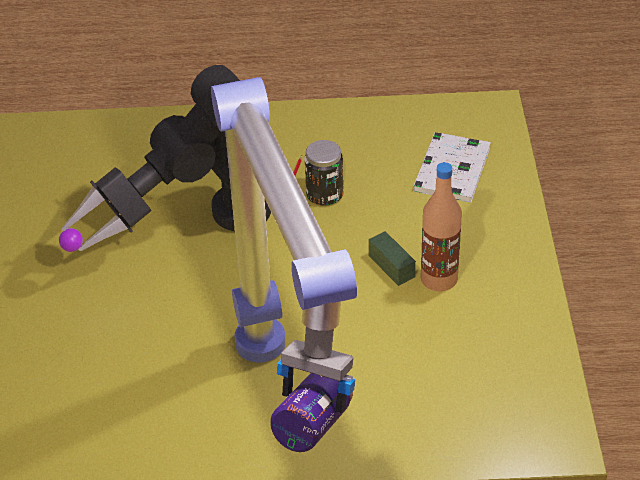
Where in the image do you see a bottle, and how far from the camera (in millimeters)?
[441,234], 2608 millimeters

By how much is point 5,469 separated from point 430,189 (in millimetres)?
1077

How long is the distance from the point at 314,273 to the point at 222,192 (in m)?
0.935

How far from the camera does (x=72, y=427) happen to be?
2.501 metres

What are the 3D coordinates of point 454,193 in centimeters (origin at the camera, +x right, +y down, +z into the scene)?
(29.0, -10.0, 290.2)

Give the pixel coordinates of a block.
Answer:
(391, 258)

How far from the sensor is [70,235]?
2.662 metres

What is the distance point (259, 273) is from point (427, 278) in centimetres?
41.8

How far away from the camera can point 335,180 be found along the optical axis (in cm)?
286.2

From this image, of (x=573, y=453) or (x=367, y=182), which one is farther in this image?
(x=367, y=182)

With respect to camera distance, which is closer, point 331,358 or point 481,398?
point 331,358

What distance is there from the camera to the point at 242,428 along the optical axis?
8.163 ft

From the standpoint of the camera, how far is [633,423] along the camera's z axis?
11.283ft

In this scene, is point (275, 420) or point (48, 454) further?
point (48, 454)

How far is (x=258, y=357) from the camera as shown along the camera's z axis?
2585 millimetres

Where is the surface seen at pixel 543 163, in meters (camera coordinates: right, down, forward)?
(0.692, -0.237, 4.159)

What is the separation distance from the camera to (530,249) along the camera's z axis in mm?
2798

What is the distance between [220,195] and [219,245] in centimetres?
12.3

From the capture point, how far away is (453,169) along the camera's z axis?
2957mm
